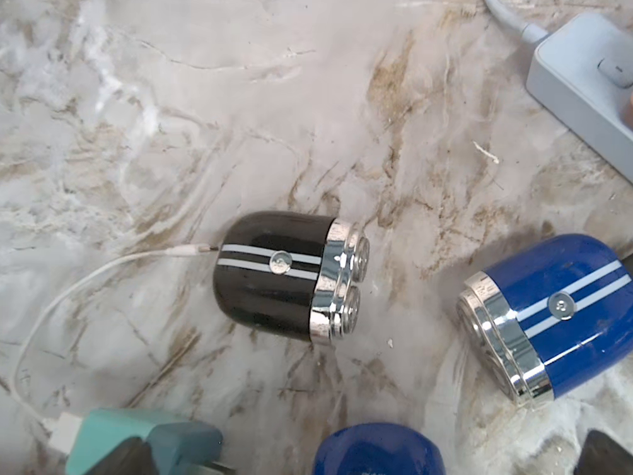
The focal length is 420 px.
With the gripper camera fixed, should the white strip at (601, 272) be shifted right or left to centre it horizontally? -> left
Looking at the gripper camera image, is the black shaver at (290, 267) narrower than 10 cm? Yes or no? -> Yes
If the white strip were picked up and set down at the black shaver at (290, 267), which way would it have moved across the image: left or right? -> left
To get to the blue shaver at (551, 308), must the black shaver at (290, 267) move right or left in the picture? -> right
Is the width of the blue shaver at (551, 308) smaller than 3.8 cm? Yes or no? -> No
